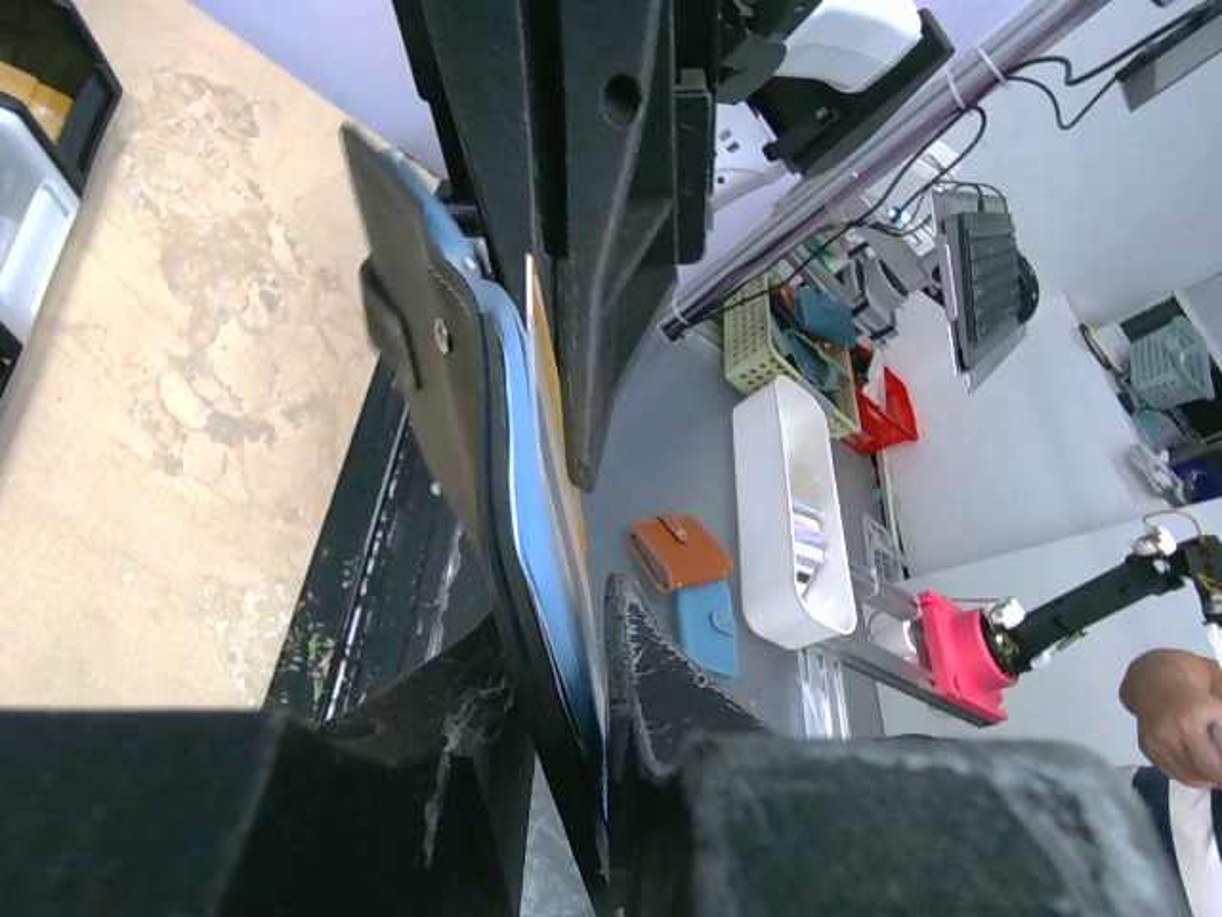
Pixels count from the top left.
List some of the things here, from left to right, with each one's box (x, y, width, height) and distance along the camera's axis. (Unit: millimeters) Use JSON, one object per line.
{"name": "white plastic bin", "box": [0, 109, 78, 235], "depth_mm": 451}
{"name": "brown leather wallet", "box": [628, 516, 105, 76], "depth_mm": 734}
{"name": "blue wallet", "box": [676, 581, 63, 97], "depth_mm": 734}
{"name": "beige plastic basket", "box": [724, 271, 137, 168], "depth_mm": 980}
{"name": "white plastic bin", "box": [733, 376, 124, 274], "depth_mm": 879}
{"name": "red plastic basket", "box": [844, 369, 74, 86], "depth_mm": 3220}
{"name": "black keyboard", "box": [953, 212, 69, 134], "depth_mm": 784}
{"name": "gray plastic basket", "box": [1130, 317, 84, 92], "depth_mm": 2611}

